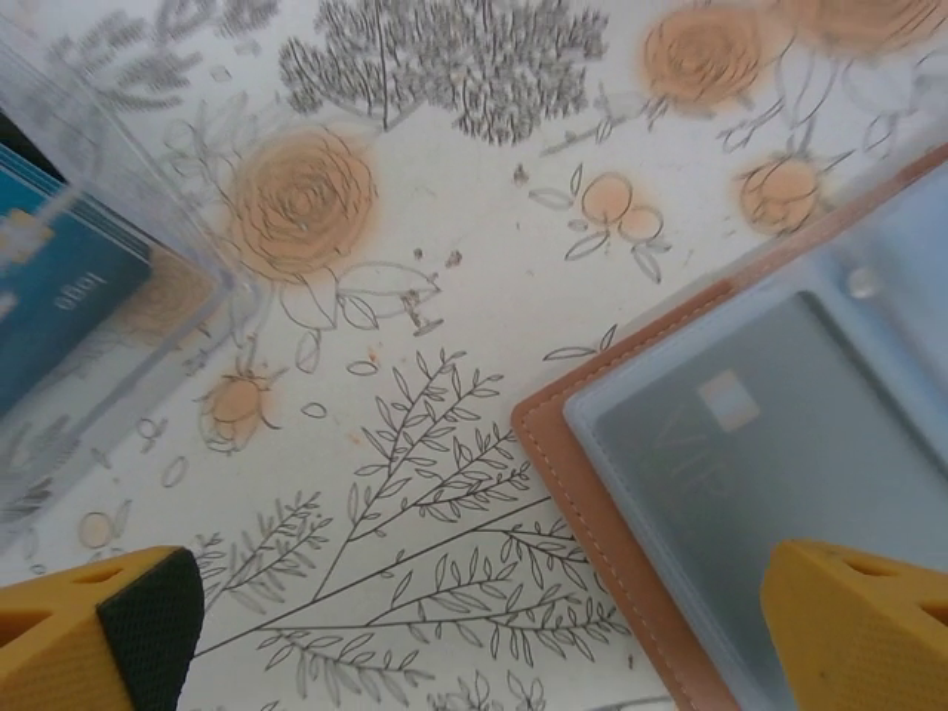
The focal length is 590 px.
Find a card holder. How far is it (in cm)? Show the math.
Position in the image: (864, 325)
Edges: (723, 278), (890, 553)
Apparent size = sqrt((890 - 723)**2 + (553 - 278)**2) = 322 px
True size ~ 6.4 cm
Depth = focal length * true size / apparent size = 590 * 6.4 / 322 = 11.7 cm
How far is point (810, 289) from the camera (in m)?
0.122
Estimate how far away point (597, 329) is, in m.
0.135
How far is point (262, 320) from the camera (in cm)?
14.9
